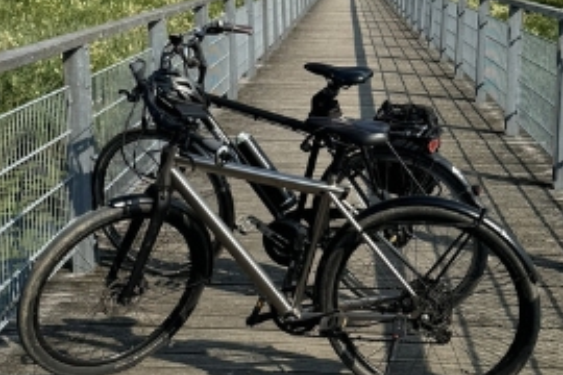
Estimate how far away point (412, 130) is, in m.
4.324
